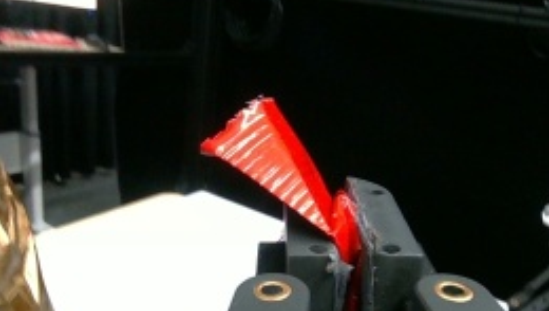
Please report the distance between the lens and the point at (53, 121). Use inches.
About 82.8 inches
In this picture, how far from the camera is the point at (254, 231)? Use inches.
About 21.9 inches
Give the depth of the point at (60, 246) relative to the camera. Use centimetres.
About 47.4 centimetres
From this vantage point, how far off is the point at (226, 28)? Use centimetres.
About 157.6 centimetres
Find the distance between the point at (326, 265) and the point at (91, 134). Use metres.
About 2.366 metres
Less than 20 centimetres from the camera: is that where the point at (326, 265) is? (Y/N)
Y
